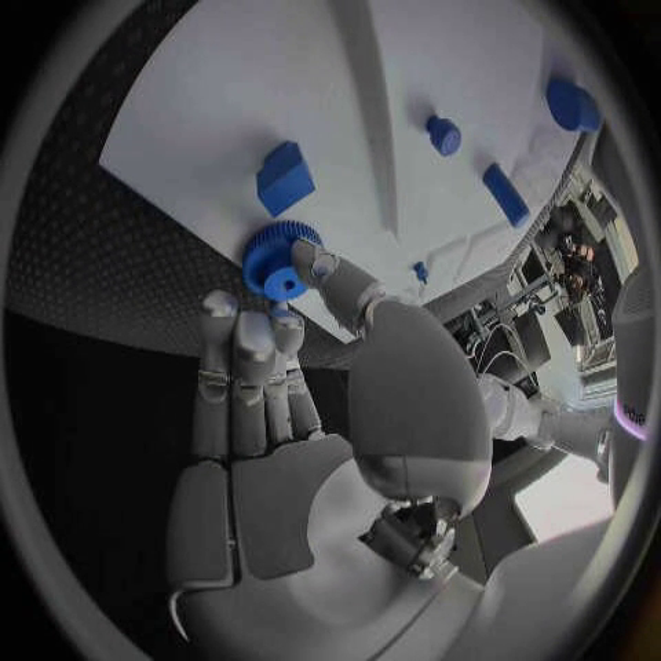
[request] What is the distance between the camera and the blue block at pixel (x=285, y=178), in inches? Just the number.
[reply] 2.3
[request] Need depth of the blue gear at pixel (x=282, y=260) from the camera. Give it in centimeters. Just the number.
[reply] 10.9
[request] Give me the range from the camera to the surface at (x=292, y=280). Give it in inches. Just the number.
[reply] 4.8
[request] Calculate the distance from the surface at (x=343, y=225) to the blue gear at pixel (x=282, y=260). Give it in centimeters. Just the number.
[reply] 4.9
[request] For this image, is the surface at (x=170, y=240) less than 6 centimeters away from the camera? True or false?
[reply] False
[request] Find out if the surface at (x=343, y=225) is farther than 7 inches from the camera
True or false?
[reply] False
